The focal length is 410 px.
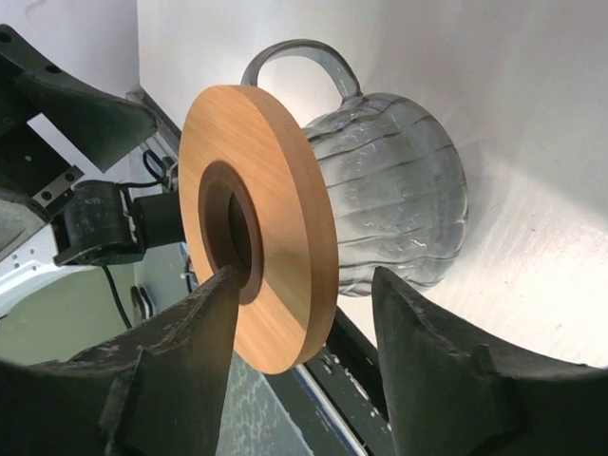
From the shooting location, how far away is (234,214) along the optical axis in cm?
19.0

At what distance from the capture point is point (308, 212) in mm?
126

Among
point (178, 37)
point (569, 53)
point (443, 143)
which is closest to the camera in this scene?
point (569, 53)

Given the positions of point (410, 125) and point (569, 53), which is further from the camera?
point (410, 125)

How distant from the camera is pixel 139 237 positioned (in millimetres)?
452

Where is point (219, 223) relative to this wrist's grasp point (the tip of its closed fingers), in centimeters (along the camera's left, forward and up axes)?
(4.0, 4.5, 1.9)

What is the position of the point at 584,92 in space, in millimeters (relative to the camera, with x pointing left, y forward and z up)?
(-104, 148, 50)

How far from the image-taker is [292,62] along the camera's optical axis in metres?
0.294

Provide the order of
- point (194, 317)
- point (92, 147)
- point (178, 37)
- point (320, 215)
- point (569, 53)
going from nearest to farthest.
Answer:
point (194, 317), point (320, 215), point (569, 53), point (92, 147), point (178, 37)

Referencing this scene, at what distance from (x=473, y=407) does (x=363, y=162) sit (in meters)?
0.127

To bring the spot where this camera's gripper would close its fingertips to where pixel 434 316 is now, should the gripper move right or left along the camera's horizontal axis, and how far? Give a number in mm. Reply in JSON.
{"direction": "right", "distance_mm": 30}

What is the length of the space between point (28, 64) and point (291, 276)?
22.2 cm

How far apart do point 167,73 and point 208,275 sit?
400 mm

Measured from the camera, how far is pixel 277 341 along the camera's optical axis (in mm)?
157

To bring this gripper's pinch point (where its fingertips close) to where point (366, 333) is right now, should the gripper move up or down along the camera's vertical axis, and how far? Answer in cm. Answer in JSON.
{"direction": "down", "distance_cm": 5.7}

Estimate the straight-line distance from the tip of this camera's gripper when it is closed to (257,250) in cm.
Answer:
2.0

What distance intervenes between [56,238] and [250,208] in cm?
36.7

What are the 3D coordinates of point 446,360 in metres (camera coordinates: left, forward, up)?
(-0.025, 0.072, -0.024)

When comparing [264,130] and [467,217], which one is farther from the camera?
[467,217]

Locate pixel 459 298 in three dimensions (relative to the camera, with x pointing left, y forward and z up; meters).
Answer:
(-0.082, 0.214, -0.037)

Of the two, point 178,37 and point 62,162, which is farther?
point 178,37

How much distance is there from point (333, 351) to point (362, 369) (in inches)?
1.07

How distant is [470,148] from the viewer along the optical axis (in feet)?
0.628

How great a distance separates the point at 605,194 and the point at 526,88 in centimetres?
5.2

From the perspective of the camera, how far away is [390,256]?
0.181 m

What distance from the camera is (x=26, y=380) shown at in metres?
0.040

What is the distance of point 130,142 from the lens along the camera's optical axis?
24.9cm
